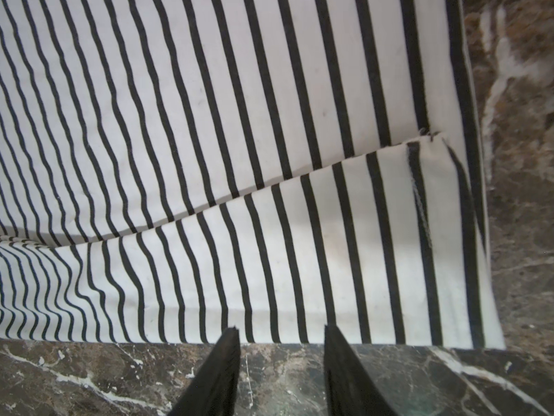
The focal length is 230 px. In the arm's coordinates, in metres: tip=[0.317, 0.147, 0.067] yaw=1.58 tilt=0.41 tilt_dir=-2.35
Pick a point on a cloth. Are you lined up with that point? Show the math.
Cloth: pixel (186, 188)
Where the gripper would land: (308, 276)
Gap right in the image: about -0.087 m
Gap up in the image: about 0.049 m
Image right, in the arm's axes = (cos(yaw), sin(yaw)) = (cos(1.58), sin(1.58)) = (-0.009, 1.000)
Image up, in the arm's axes = (-sin(yaw), cos(yaw)) = (-1.000, -0.009)
Move = gap right * image right + gap up * image up = -0.087 * (-0.009, 1.000) + 0.049 * (-1.000, -0.009) = (-0.048, -0.087) m
New position = tip + move = (0.317, 0.147) + (-0.048, -0.087) = (0.269, 0.060) m
Distance to move = sqrt((-0.048)^2 + (-0.087)^2) = 0.099 m
Lined up (within 0.02 m)? 0.099 >= 0.02, so no
